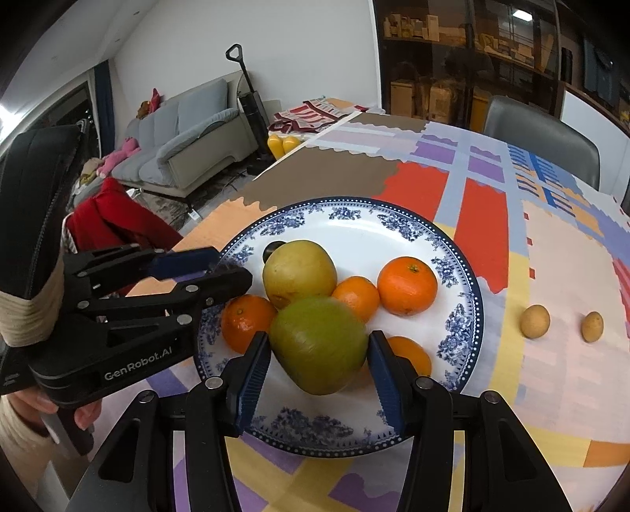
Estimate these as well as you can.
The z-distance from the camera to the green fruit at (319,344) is 90 mm.
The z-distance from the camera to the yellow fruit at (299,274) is 142 mm.
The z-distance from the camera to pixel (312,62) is 1154 mm.
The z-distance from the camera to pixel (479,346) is 125 mm.
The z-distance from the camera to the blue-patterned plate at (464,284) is 157 mm.
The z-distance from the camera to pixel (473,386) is 121 mm.
